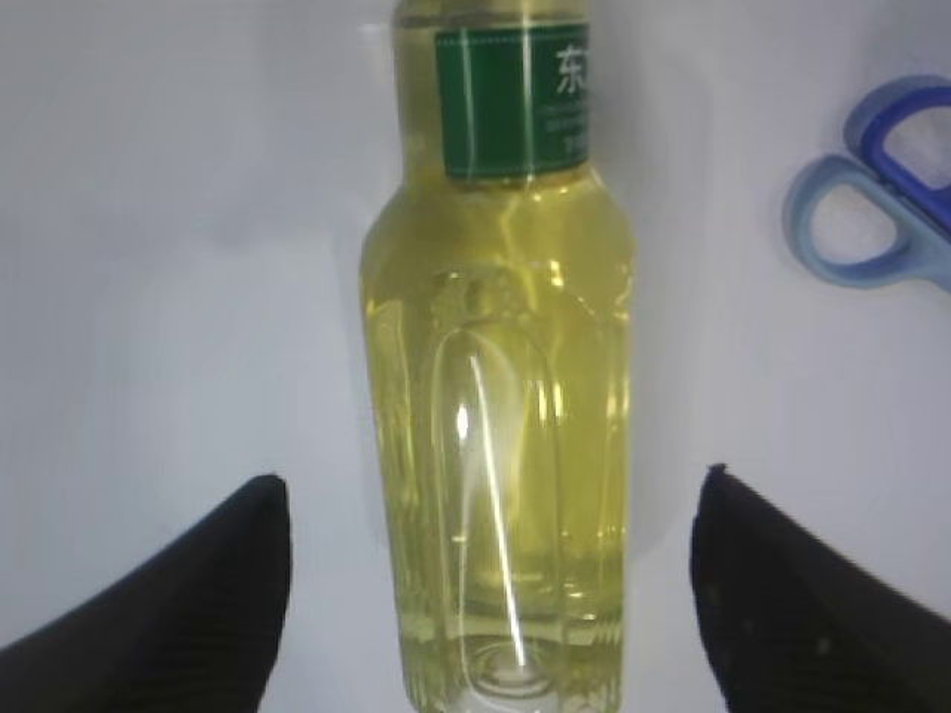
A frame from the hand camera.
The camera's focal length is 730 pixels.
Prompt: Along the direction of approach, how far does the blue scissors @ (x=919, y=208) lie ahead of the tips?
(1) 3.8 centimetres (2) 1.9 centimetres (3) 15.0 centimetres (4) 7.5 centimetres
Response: 4

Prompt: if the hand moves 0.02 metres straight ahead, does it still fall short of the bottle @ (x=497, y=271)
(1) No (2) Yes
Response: 2

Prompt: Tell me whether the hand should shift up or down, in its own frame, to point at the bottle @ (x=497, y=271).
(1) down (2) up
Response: 2

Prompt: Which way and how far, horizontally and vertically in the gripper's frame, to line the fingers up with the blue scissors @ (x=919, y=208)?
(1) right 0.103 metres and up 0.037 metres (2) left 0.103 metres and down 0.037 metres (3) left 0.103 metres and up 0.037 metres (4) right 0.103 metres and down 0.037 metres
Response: 1

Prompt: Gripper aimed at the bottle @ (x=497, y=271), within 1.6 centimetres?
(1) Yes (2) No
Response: 2

